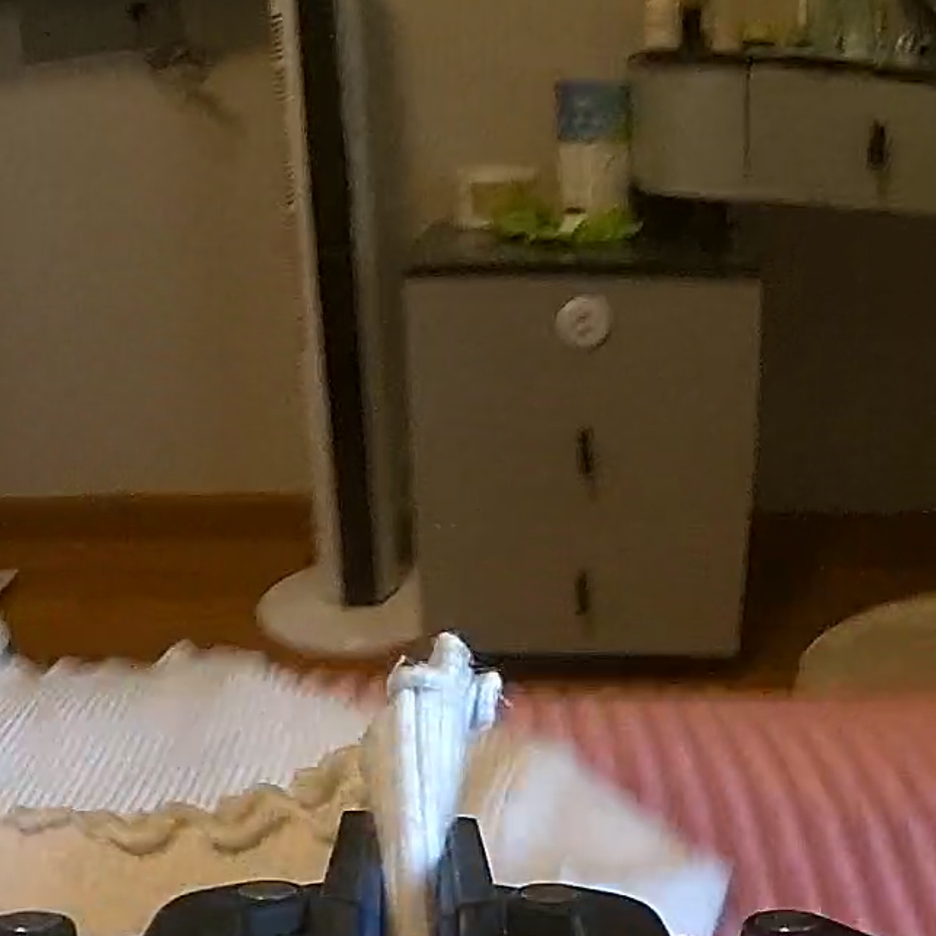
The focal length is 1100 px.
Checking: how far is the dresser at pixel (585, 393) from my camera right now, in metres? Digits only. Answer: 1.190
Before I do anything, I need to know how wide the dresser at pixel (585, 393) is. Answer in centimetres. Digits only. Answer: 39.5
